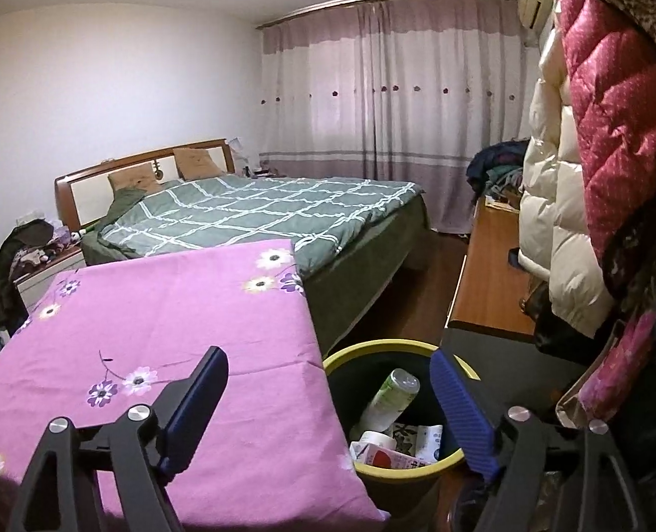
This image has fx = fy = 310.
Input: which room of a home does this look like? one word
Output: Bedroom
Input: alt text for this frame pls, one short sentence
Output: A bedroom with a green-covered bed, a pink floral cloth and a yellow-rimmed bin between gripper jaws.
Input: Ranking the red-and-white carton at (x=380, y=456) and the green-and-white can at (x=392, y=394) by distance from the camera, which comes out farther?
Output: The green-and-white can.
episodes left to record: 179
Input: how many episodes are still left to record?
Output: There are 179 episodes left to record.
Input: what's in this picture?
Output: It shows a bedroom with a bed, closed curtains, puffy coats hanging on the right, and a bin holding a bottle and some packaging in front of the grippers.
